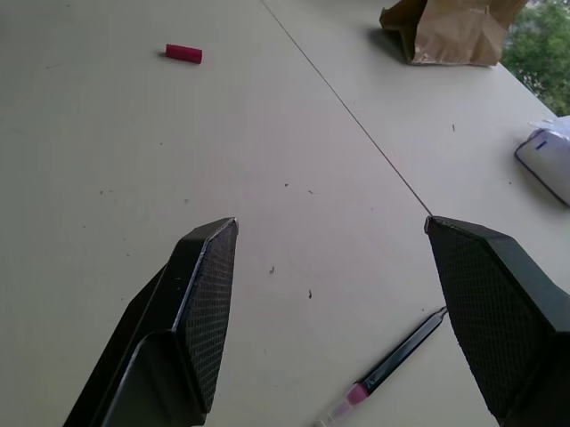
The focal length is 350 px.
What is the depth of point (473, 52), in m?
0.478
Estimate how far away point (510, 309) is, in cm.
6.4
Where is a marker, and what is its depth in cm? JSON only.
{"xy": [339, 413], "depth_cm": 20.4}
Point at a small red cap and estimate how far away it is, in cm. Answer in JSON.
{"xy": [176, 52], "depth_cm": 33.6}
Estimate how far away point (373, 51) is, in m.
0.469
